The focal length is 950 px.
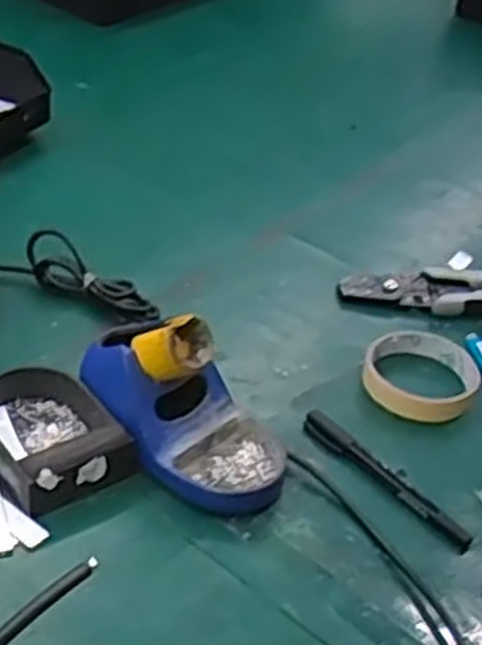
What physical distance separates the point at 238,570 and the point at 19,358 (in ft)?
0.759

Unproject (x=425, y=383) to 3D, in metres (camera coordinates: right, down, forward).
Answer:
(0.136, 0.046, 0.707)

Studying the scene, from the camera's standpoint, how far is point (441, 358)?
2.334ft

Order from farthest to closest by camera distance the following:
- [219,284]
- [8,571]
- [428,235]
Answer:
[428,235]
[219,284]
[8,571]

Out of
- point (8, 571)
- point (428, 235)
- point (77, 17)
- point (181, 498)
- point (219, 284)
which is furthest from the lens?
point (77, 17)

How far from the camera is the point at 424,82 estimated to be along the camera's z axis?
113.6cm

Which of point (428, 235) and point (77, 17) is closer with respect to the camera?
point (428, 235)

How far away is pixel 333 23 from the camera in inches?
48.63

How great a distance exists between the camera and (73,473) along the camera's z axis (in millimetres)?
554

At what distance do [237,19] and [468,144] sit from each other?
1.132 ft

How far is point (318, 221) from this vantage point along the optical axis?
825mm

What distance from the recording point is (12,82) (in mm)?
895

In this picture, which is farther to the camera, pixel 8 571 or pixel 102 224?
pixel 102 224

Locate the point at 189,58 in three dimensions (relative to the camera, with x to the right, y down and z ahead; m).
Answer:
(-0.057, -0.285, 1.063)

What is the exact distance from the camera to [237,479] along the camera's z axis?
58.0 cm

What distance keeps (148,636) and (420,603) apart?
158mm

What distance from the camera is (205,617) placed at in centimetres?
50.5

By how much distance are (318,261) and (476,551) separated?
0.300 meters

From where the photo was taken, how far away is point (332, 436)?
0.630 m

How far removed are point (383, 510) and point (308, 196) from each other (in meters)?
0.353

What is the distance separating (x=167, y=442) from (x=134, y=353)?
5.8 cm

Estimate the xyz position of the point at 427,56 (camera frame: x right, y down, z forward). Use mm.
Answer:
(222, -316, 1185)

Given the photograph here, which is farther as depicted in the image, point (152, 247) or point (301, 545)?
point (152, 247)
